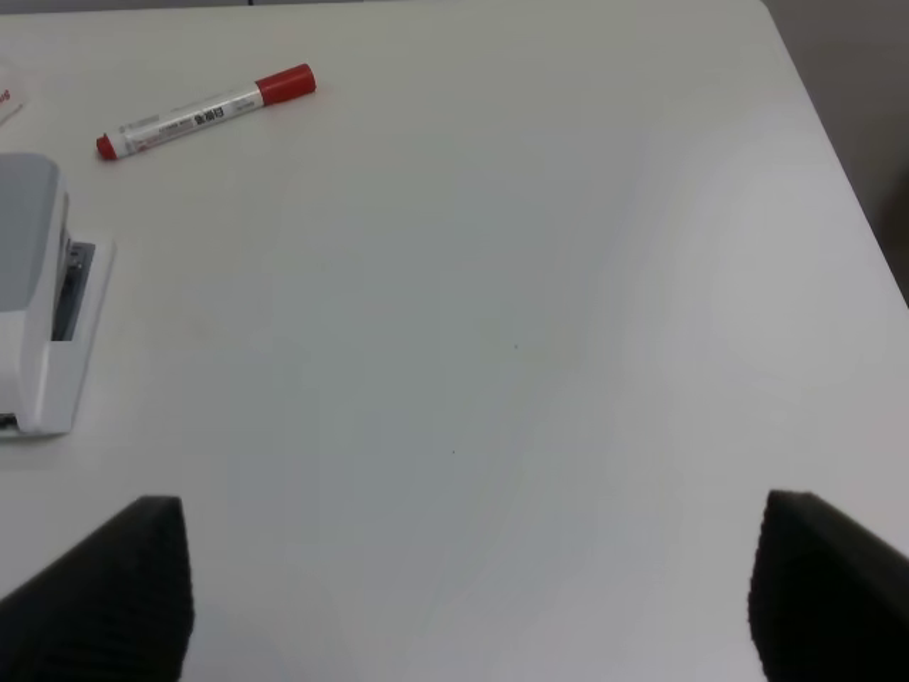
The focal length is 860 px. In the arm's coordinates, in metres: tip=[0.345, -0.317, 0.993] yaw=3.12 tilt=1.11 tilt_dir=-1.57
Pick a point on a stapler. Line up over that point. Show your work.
Stapler: pixel (36, 291)
Going straight down, the gripper lands: below the image
Error right in the image ≈ -0.198 m
Error up in the image ≈ 0.235 m
Image right, in the arm's axes = (cos(yaw), sin(yaw)) = (cos(3.12), sin(3.12)) = (-1.000, 0.022)
Image up, in the arm's axes = (-sin(yaw), cos(yaw)) = (-0.022, -1.000)
Move = error right · image right + error up · image up = -0.198 · (-1.000, 0.022) + 0.235 · (-0.022, -1.000) = (0.193, -0.239) m
Target = tip + move = (0.345, -0.317) + (0.193, -0.239) = (0.538, -0.556) m
Distance to move = √(0.193² + (-0.239)²) = 0.307 m
Lined up to begin with (within 0.02 m)? 0.307 ≥ 0.02, so no
